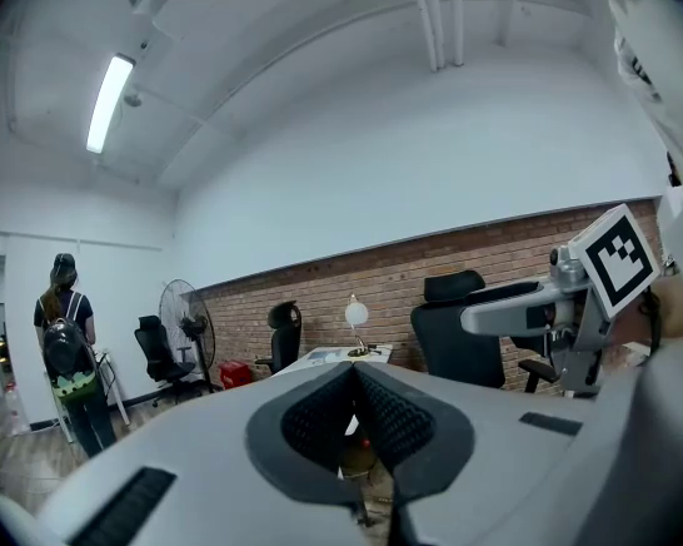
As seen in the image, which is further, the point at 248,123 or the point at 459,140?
the point at 248,123

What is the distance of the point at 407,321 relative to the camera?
1.230 m

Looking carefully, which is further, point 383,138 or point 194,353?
point 194,353

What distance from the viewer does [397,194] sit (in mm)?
1125

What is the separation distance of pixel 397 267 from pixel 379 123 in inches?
42.25

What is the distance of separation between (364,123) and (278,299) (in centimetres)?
164.7

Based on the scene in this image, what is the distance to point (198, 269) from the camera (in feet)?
6.915

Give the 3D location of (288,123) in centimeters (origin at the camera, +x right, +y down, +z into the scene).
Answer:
(-53.0, -143.9, 151.9)

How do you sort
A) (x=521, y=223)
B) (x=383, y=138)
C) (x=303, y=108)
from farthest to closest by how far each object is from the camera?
(x=303, y=108)
(x=383, y=138)
(x=521, y=223)

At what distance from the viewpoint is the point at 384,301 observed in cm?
129.9

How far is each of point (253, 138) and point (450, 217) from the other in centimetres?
211.4

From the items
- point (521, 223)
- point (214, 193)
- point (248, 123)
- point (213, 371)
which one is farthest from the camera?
point (213, 371)

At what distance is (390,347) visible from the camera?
46.66 inches

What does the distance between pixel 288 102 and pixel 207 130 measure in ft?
3.354

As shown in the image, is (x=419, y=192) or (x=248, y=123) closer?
(x=419, y=192)

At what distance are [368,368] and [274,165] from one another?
1906 millimetres

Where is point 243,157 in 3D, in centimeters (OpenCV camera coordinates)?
(-109.2, -126.5, 177.3)

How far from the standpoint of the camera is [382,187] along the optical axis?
45.78 inches

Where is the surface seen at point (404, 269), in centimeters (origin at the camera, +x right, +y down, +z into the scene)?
(43.0, -2.1, 124.4)

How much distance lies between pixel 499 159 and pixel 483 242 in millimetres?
545

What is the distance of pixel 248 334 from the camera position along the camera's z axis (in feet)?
6.164

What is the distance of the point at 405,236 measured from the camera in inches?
43.66

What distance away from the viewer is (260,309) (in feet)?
5.892
